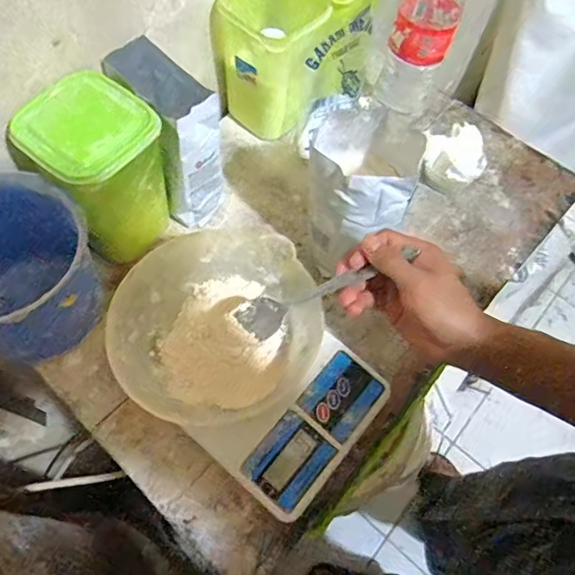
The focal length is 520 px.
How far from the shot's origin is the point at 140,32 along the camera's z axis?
1.563 ft

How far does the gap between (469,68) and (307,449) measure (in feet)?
3.685

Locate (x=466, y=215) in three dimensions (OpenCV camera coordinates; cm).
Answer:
(20.7, -8.3, 59.7)

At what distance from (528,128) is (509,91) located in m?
0.118

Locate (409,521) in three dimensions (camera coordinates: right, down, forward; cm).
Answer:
(29.3, 56.2, 125.7)

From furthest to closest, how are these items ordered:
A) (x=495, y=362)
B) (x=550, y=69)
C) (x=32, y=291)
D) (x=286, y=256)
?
(x=550, y=69)
(x=32, y=291)
(x=286, y=256)
(x=495, y=362)

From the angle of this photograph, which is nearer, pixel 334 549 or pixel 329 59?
pixel 329 59

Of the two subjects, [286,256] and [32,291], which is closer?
[286,256]

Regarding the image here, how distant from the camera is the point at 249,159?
2.035 feet

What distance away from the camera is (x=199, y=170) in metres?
0.496

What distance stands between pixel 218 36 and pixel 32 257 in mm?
300

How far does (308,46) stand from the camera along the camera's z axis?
20.91 inches

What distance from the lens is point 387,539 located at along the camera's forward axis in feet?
4.050

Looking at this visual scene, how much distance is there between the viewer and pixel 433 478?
4.214 feet

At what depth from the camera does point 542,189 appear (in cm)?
61.7

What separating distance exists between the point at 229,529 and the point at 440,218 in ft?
1.285

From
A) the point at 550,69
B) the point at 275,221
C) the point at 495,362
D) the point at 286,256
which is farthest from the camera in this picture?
the point at 550,69

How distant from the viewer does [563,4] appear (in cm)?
105.5

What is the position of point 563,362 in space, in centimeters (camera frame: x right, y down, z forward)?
(21.7, 5.9, 40.8)

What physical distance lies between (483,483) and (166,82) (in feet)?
2.364

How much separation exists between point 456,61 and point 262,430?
3.678 feet

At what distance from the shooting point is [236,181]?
602 millimetres

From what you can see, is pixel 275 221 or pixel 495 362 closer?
pixel 495 362
